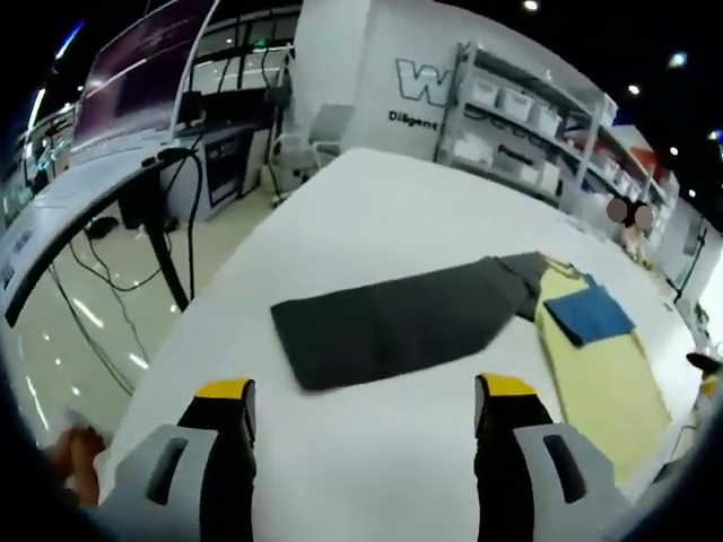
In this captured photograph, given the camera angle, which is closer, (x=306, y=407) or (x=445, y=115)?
(x=306, y=407)

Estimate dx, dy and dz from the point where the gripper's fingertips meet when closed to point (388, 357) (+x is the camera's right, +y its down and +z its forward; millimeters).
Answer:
(19, 18, 56)

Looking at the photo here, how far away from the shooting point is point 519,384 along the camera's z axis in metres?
0.082

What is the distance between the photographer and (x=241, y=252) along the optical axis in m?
0.257

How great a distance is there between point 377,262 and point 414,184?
15.19 inches

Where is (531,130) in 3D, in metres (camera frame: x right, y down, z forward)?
(1.485, -1.265, 1.507)

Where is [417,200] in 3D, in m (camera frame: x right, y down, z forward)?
(0.106, -0.148, 0.484)

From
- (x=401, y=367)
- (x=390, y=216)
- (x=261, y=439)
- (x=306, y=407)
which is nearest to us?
(x=261, y=439)

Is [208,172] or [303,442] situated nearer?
[303,442]

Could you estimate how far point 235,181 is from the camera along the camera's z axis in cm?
185.3

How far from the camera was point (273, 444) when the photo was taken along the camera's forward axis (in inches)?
4.43

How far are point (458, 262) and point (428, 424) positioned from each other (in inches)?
8.90

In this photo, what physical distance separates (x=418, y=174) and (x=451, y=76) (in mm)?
2193

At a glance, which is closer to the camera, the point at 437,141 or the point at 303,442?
the point at 303,442

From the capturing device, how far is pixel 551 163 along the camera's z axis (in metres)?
2.118

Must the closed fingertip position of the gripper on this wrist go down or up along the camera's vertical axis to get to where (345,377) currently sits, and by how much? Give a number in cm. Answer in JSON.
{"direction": "down", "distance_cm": 2.7}

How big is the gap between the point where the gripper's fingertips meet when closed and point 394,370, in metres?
0.059

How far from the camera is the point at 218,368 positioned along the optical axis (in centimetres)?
14.4

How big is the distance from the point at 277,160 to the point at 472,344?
2284 millimetres

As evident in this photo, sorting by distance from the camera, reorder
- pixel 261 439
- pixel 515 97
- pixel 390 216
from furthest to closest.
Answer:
pixel 515 97 → pixel 390 216 → pixel 261 439

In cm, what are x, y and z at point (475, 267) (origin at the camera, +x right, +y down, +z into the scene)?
(14.6, -0.5, 30.3)

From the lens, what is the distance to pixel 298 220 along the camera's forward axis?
0.335 metres

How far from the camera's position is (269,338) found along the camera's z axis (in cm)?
17.7

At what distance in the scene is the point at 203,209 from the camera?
1.608 metres

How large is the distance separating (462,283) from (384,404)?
17.6 cm

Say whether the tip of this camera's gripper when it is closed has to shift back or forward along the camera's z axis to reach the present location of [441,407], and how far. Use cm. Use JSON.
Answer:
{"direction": "forward", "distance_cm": 2.7}

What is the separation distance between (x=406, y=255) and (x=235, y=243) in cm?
164.4
